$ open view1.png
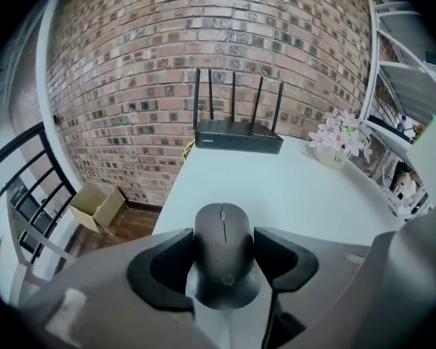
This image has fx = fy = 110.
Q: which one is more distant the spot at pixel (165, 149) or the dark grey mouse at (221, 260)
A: The spot at pixel (165, 149) is the more distant one.
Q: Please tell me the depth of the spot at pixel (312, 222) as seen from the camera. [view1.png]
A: It's roughly 13 centimeters from the lens.
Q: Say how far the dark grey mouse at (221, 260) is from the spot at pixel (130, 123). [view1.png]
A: approx 70 centimeters
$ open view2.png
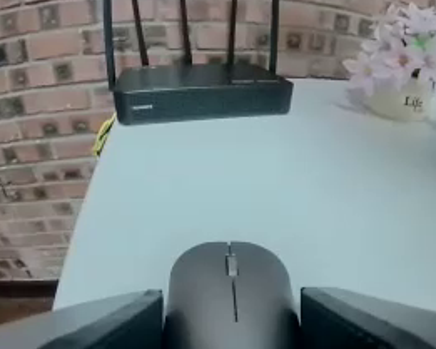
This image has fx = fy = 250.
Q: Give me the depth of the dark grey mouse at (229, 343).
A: It's 8 centimeters away.
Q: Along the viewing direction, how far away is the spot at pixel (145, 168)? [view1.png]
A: Around 66 centimeters.
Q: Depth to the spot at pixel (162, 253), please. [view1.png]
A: 6 centimeters from the camera.
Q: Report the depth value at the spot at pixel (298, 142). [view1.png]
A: It's about 43 centimeters away.
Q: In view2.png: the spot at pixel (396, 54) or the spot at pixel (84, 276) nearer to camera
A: Pretty sure it's the spot at pixel (84, 276).
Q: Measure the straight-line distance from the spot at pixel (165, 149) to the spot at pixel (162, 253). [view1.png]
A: Straight line: 60 centimeters.
